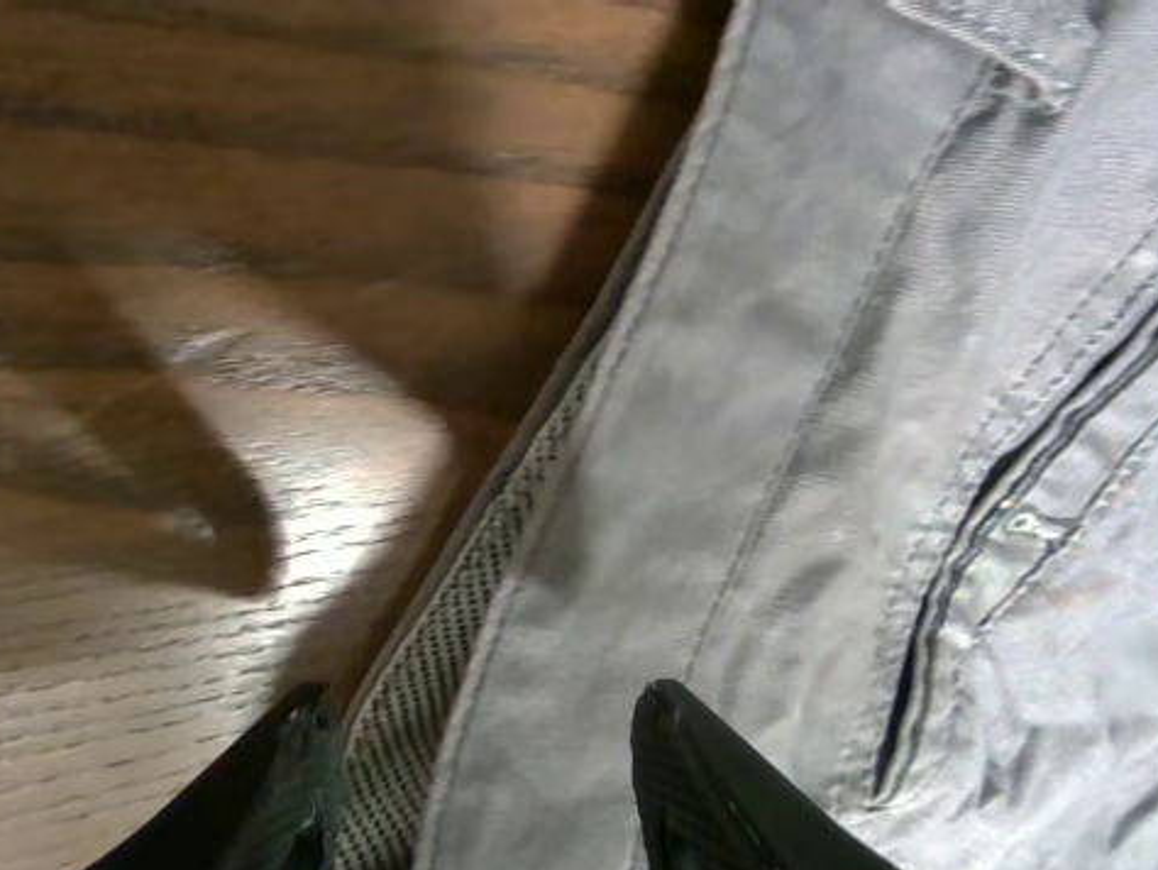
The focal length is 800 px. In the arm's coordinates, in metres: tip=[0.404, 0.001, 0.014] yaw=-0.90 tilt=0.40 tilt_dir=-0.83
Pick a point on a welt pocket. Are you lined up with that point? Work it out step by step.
Welt pocket: at (1027, 511)
Going straight down, the gripper lands at: (436, 638)
Error right in the picture ≈ 0.120 m
Error up in the picture ≈ -0.005 m (measured in the arm's xy plane; from this camera angle, the point appears above the landing spot)
Picture right, in the arm's axes = (cos(yaw), sin(yaw)) = (cos(-0.90), sin(-0.90)) = (0.622, -0.783)
Picture up, in the arm's axes = (-sin(yaw), cos(yaw)) = (0.783, 0.622)
Move = error right × picture right + error up × picture up = 0.120 × (0.622, -0.783) + (-0.005) × (0.783, 0.622) = (0.071, -0.097) m
Target = tip + move = (0.404, 0.001) + (0.071, -0.097) = (0.475, -0.096) m
Distance to move = √(0.071² + (-0.097)²) = 0.120 m
Lined up (within 0.02 m)? 0.120 ≥ 0.02, so no
